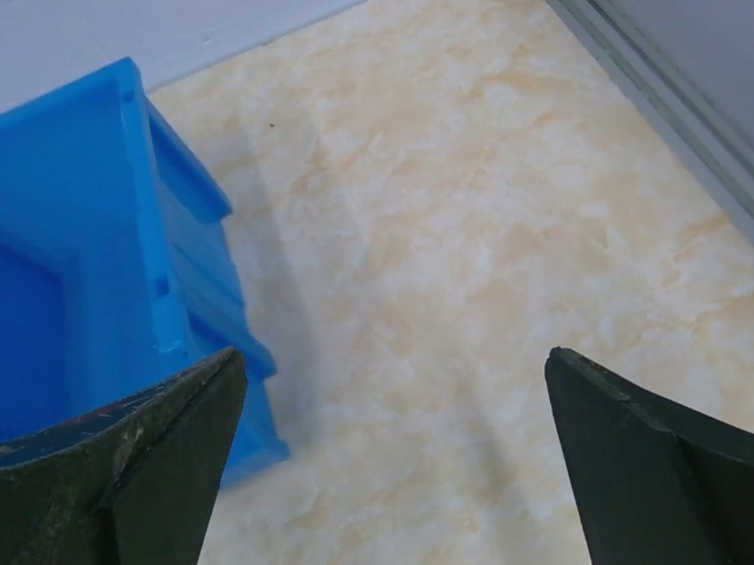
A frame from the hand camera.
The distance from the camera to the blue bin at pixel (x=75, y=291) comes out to 37 centimeters.
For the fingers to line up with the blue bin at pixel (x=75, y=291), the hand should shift 24 centimeters to the left.
